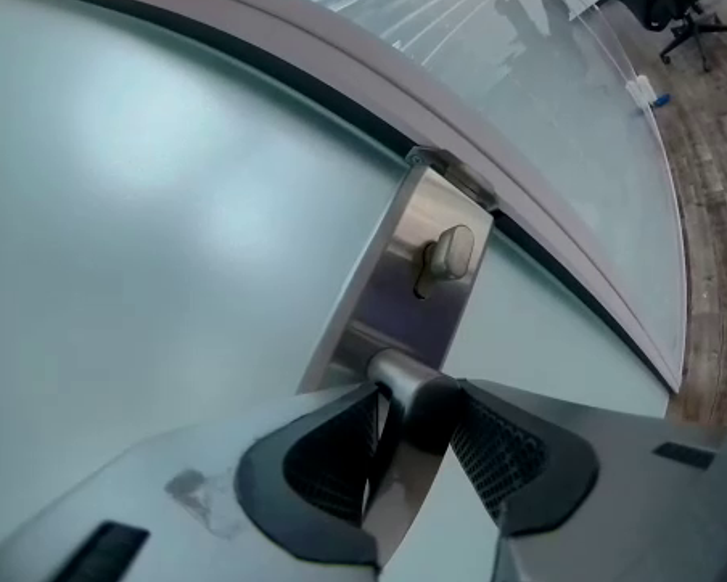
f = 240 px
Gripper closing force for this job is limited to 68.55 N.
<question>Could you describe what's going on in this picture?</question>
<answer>A two-fingered gripper is closed around or right up against a metal door handle on a pale, smooth door. Beyond the door's frame there is a glossy pane, and a wood-look floor with part of a black wheeled chair shows in the upper right corner.</answer>
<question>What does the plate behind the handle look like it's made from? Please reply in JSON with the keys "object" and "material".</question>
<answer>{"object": "handle plate", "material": "brushed metal"}</answer>
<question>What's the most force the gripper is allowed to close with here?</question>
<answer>The gripper's closing force is limited to 68.55 N.</answer>
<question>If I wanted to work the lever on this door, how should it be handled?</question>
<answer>Hold it firmly and turn it smoothly without forcing it, then move the door gently.</answer>
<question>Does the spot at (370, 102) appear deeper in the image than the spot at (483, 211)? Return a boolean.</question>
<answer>True</answer>
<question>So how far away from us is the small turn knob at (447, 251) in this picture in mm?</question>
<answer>114 mm</answer>
